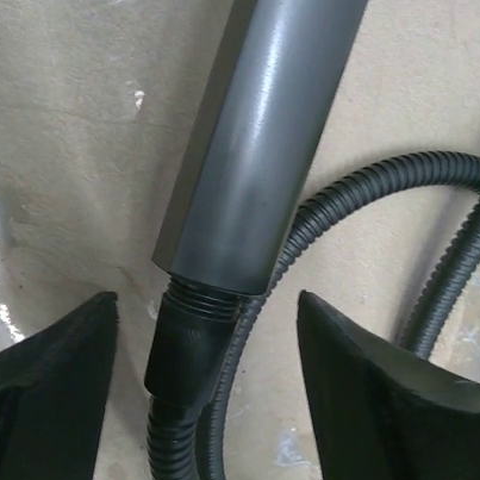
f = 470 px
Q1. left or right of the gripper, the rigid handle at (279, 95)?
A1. Right.

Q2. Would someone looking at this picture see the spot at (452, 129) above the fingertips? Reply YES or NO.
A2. YES.

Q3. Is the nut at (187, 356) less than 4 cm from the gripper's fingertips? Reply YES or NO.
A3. YES.

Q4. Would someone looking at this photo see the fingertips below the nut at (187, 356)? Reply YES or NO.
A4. NO.

